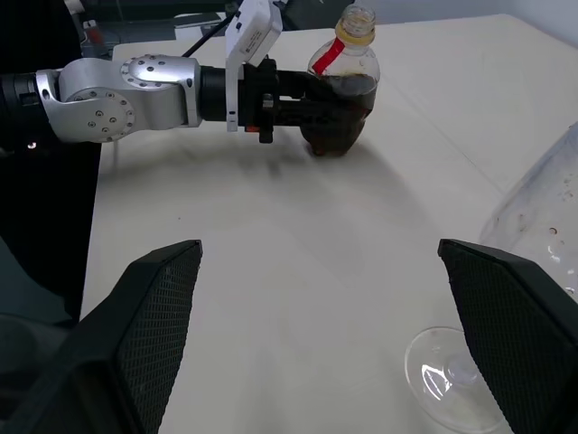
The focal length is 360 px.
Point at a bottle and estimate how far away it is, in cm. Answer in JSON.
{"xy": [344, 63], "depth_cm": 32.7}
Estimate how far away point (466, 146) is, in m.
0.438
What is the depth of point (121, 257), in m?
0.307
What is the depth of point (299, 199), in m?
0.358
